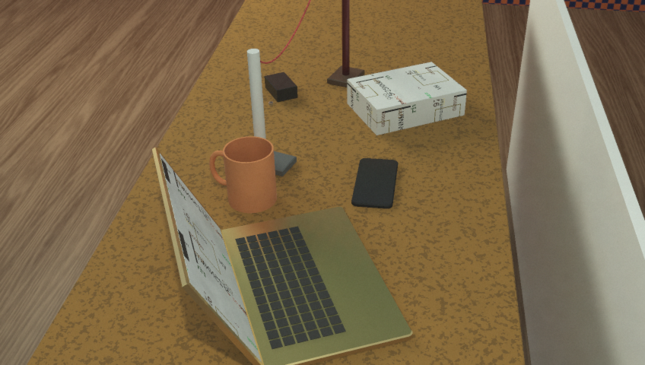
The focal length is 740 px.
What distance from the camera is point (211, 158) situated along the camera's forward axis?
135.9 cm

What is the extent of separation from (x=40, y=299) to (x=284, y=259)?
4.144 feet

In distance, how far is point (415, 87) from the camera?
1605 mm

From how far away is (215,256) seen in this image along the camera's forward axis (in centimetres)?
112.7

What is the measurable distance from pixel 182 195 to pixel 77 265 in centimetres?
131.8

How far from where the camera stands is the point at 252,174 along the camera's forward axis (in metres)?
1.302

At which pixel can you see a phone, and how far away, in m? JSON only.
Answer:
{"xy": [375, 183], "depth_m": 1.403}

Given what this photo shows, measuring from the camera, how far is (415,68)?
5.528 ft

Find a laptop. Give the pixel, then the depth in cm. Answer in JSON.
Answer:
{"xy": [281, 280], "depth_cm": 117.6}

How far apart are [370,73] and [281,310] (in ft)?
2.772

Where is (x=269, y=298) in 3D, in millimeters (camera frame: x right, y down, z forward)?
(-81, 178, 1144)

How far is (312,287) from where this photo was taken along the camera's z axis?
1.163 meters

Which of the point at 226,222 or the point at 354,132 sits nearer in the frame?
the point at 226,222

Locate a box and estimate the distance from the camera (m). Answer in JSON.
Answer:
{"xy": [405, 97], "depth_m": 1.569}

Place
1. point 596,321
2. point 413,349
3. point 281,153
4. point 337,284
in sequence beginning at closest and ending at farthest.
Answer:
1. point 413,349
2. point 337,284
3. point 596,321
4. point 281,153

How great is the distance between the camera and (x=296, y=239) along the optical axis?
1.262m

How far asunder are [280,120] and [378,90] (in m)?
0.223

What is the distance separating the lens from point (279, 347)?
3.481 feet

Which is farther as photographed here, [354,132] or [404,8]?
[404,8]

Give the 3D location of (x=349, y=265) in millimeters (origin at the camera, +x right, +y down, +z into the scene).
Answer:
(44, 134, 1206)
